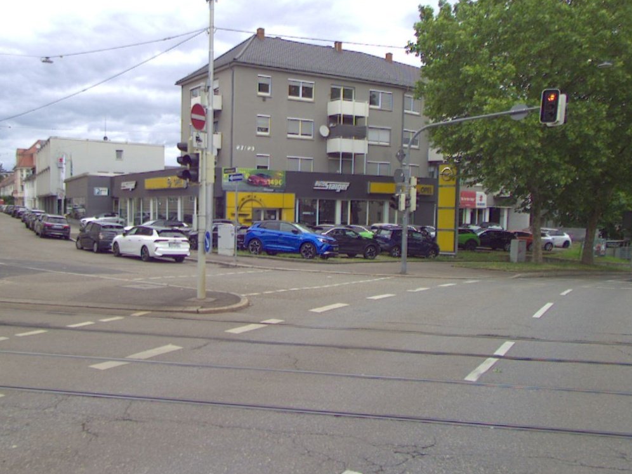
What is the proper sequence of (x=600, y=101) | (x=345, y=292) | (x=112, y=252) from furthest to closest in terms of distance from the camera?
(x=600, y=101)
(x=112, y=252)
(x=345, y=292)

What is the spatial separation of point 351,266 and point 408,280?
4817 mm

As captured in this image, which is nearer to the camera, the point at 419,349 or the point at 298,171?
the point at 419,349

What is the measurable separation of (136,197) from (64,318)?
4150 centimetres

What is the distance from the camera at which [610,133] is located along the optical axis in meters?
30.9

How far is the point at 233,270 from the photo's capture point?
2141cm

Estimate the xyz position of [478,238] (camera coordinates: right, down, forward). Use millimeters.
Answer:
(10764, 118, 45445)

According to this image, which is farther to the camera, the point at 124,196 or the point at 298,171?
the point at 124,196

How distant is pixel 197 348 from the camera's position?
776 centimetres

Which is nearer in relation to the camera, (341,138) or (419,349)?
(419,349)

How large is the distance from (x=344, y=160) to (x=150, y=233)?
29154 mm

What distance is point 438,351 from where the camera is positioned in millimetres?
8630

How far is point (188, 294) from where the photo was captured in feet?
40.6

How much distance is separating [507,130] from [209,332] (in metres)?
22.6

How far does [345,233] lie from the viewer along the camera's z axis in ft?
104

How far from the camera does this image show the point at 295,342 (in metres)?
8.69

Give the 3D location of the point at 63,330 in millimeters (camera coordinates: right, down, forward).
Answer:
(-3590, 1291, 8521)

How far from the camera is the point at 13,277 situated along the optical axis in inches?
549

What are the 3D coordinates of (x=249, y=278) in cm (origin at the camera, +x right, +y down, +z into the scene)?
(-194, 117, 1818)

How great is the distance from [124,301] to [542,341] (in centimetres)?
698

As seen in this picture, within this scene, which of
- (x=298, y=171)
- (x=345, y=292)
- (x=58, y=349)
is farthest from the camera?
(x=298, y=171)

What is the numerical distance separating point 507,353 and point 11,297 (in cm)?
859

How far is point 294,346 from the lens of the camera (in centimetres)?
826
